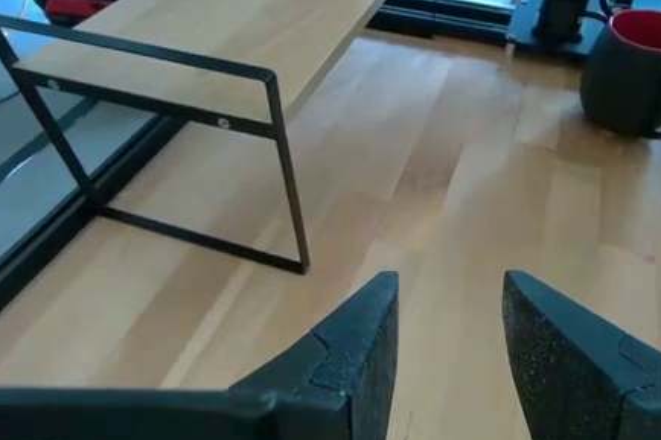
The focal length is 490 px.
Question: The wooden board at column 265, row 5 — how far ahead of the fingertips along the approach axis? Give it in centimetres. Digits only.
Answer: 33.3

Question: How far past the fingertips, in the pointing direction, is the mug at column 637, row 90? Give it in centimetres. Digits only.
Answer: 39.3

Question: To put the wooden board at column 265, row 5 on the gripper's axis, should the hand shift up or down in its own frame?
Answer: up

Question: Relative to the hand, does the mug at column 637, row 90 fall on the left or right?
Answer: right

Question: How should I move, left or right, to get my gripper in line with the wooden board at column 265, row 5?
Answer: left

